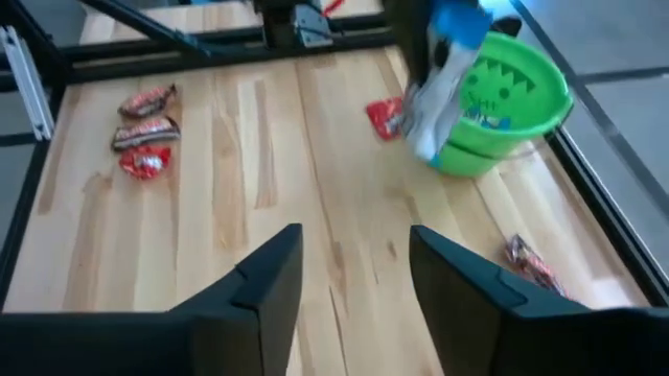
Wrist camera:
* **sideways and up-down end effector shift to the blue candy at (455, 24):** 4 cm right / 7 cm up
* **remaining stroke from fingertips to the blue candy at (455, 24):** 6 cm
